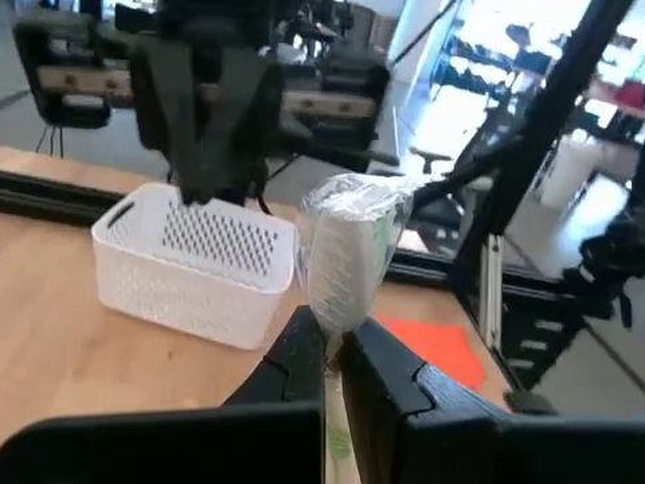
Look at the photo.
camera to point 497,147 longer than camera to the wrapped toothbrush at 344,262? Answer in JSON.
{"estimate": true}
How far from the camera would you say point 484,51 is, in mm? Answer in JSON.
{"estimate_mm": 4126}
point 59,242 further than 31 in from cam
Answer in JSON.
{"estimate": false}
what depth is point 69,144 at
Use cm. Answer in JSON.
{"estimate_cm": 250.2}
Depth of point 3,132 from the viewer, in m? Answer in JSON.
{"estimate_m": 2.394}
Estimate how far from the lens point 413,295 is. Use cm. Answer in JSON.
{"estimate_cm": 61.8}
